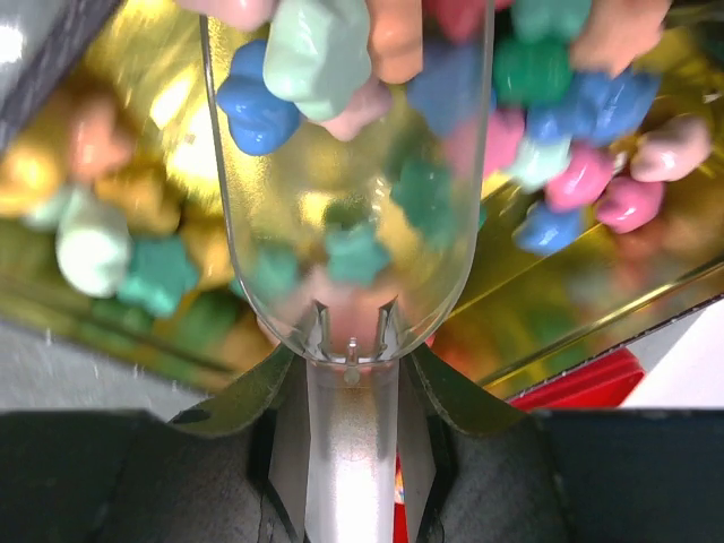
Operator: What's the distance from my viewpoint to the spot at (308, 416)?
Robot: Depth: 114 millimeters.
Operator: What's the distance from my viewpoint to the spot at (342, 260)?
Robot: Depth: 98 millimeters.
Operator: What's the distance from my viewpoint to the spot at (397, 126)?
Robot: Depth: 91 millimeters.
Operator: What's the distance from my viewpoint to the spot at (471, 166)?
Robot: Depth: 99 millimeters.
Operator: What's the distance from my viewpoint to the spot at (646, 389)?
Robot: Depth: 513 millimeters.
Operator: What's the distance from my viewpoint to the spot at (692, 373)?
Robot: Depth: 462 millimeters.
